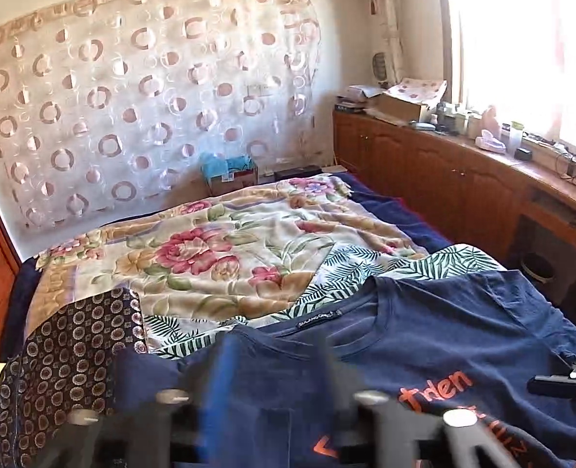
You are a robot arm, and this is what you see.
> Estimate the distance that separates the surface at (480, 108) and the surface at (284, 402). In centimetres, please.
189.0cm
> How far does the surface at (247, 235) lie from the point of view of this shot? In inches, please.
40.1in
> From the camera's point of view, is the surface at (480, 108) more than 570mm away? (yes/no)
yes
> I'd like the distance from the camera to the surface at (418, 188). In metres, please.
1.612m
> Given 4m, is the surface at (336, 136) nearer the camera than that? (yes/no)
yes
